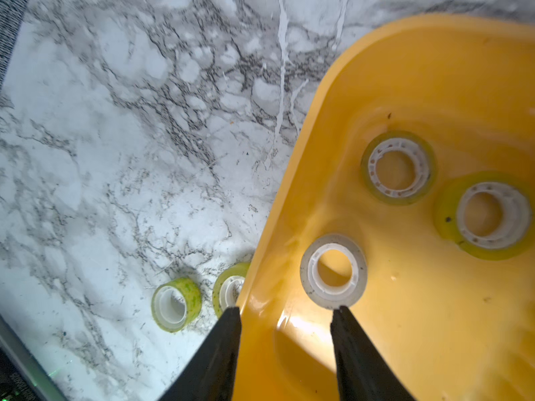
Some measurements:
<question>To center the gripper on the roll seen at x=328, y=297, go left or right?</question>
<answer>right</answer>
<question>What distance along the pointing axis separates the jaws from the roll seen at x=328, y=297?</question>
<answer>approximately 47 mm</answer>
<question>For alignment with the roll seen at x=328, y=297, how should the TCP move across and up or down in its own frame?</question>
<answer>right by 28 mm, then down by 39 mm</answer>
